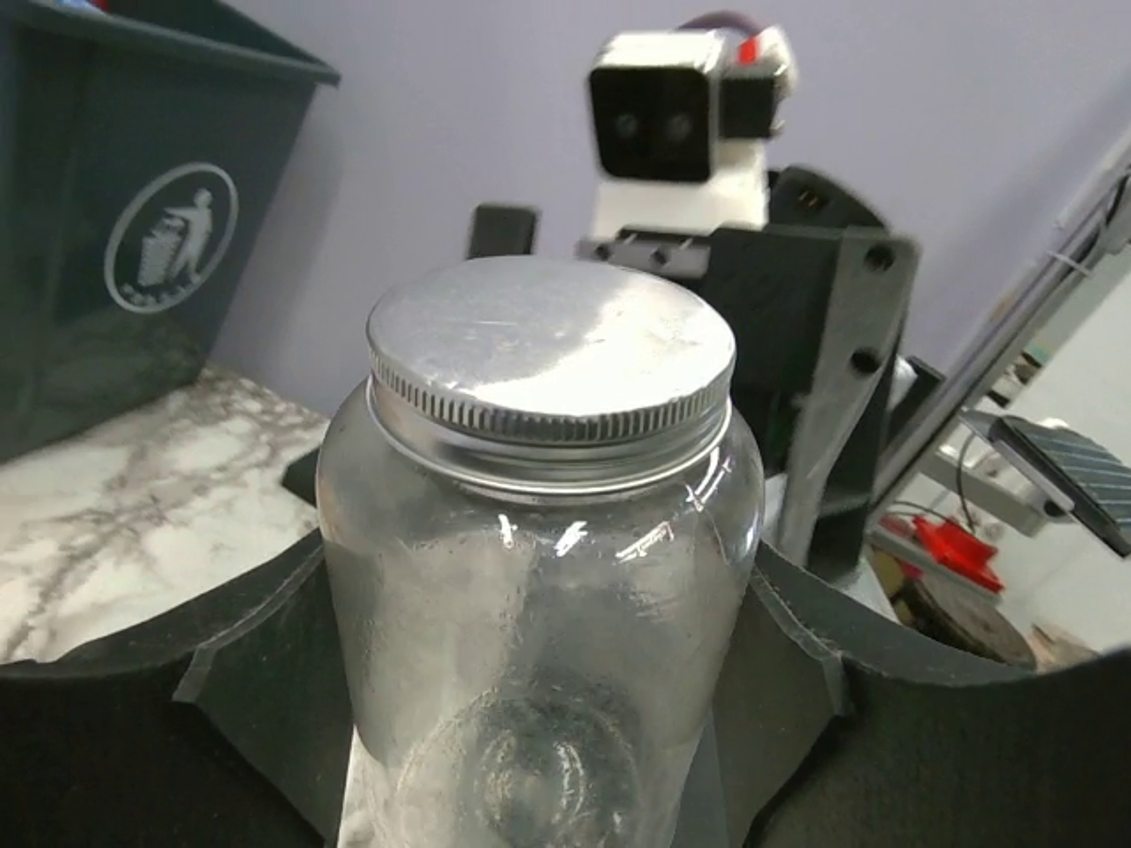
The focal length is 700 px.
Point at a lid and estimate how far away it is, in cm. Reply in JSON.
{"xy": [532, 371], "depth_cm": 8.7}
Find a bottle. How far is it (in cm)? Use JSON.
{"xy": [539, 469], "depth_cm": 8.3}
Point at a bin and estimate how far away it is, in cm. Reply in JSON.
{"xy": [151, 115], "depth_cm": 44.2}
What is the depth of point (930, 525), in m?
1.359
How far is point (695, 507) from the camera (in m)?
0.093
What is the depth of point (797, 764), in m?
0.079
